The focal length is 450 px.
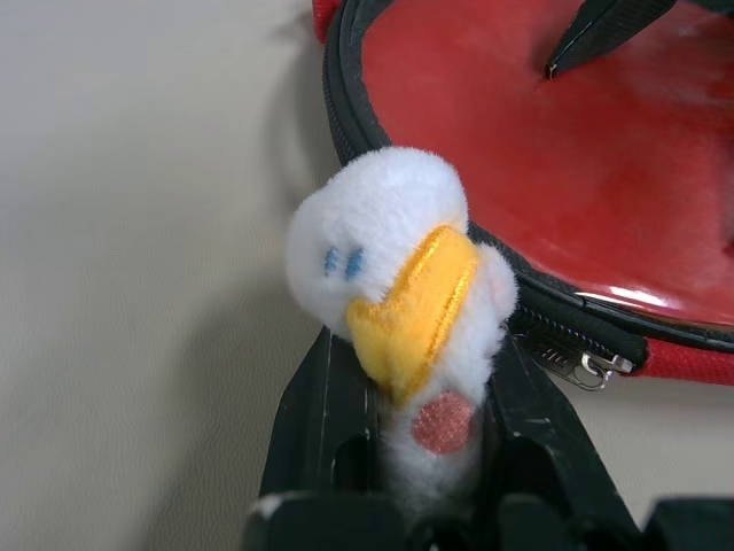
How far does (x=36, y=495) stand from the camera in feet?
0.273

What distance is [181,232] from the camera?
0.114m

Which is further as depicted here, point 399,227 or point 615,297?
point 615,297

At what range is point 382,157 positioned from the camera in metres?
0.070

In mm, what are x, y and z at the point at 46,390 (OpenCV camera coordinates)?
(-65, 23, 92)

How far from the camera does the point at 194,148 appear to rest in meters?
0.128

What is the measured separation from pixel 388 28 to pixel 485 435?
4.87 inches

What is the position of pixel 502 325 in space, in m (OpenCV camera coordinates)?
(0.021, 0.007, 0.071)

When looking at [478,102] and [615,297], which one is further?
[478,102]

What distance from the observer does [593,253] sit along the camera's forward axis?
101 mm

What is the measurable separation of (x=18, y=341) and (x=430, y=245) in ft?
0.299

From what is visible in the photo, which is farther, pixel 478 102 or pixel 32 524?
pixel 478 102

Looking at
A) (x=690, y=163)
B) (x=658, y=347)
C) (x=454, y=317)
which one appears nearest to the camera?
(x=454, y=317)

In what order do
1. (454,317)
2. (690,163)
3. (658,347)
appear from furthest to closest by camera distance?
(690,163) → (658,347) → (454,317)

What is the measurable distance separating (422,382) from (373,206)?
0.085ft

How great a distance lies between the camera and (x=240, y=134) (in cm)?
13.0

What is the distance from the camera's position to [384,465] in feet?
0.209

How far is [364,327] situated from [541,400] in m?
0.027

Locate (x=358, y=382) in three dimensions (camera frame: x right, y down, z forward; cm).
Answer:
(-0.1, 1.5, 6.5)

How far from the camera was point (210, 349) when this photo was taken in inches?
3.90

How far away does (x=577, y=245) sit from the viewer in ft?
0.335

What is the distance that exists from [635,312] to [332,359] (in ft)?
0.205

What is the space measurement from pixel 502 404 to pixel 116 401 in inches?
3.01
